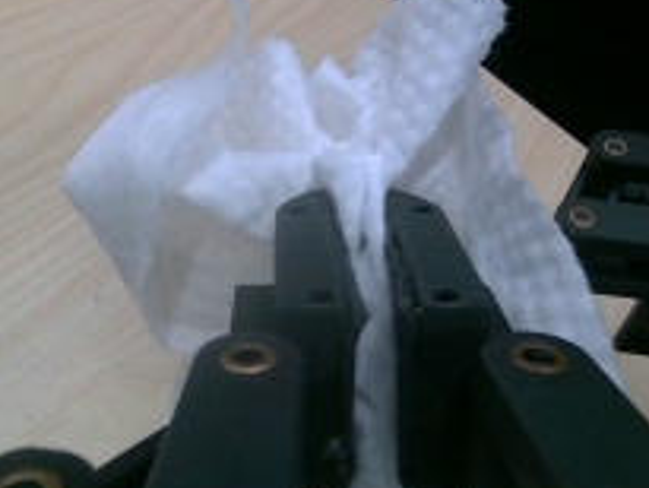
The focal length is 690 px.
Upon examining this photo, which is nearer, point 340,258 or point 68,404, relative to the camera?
point 340,258

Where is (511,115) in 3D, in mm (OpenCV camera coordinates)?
(112, -77, 416)

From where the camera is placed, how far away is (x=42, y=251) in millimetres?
234

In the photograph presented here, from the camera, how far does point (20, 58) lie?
10.94 inches

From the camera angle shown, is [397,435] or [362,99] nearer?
[397,435]

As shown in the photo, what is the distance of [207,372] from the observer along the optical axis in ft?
0.22

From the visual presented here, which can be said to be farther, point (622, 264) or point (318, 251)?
point (622, 264)

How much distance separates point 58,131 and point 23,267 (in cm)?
6.5

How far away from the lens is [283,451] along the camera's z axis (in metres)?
0.06

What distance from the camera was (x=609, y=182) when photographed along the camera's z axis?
0.15m

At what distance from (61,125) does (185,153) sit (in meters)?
0.17

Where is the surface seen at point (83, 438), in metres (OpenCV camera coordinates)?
(-0.073, 0.059, 0.207)

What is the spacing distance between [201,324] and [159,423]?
0.300 ft

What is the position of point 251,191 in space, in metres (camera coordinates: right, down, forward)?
(-0.012, -0.009, 0.112)

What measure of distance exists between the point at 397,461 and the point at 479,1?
0.09 meters

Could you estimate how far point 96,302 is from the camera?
9.18 inches

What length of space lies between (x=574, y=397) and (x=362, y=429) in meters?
0.03

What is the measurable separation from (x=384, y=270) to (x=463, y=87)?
1.73 inches

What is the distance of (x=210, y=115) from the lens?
0.12 m

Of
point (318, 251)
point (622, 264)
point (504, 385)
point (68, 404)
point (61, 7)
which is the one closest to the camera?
point (504, 385)

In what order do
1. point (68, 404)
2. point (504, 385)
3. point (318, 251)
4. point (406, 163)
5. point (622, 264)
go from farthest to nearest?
point (68, 404) → point (622, 264) → point (406, 163) → point (318, 251) → point (504, 385)

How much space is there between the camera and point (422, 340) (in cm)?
7.8

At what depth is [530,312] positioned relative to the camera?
0.10 meters
